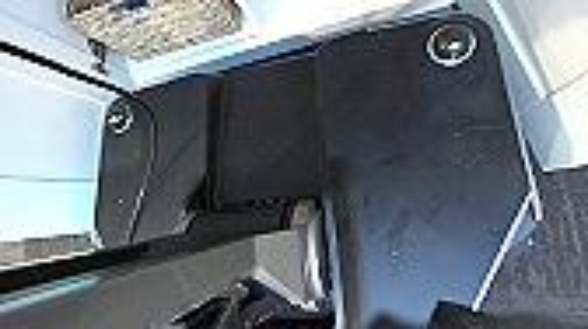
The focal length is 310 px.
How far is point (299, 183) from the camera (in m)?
0.446
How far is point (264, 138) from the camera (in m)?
0.487
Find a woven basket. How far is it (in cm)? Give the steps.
Position in the image: (145, 29)
Endpoints: (78, 29), (236, 29)
Span in the image = 236 - 78 = 158 px
Physical span ≈ 31.9 cm
Depth = focal length * physical span / span in the image = 310 * 31.9 / 158 = 62.6 cm
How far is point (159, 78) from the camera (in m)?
0.775
